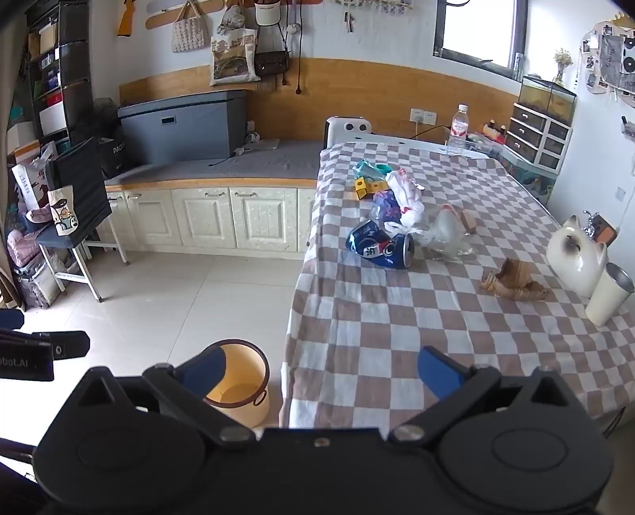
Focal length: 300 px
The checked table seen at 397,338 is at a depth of 1ft.
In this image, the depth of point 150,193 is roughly 5ft.
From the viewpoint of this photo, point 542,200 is 4ft away.
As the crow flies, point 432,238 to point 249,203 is 4ft.
